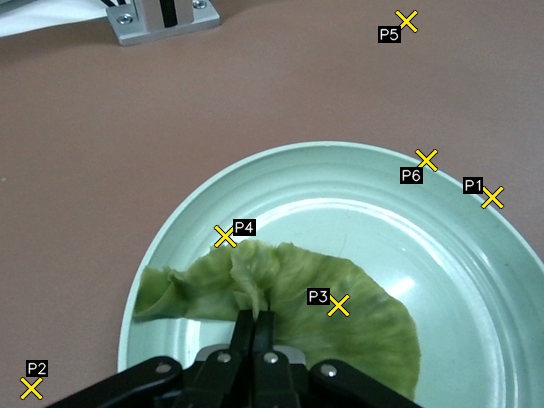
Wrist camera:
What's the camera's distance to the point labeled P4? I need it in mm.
Around 180 mm
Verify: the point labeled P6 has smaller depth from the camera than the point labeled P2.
No
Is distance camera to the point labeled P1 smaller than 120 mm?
No
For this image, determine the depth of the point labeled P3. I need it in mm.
Around 153 mm
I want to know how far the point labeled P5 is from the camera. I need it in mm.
Around 314 mm
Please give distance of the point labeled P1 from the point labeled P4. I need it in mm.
Around 172 mm
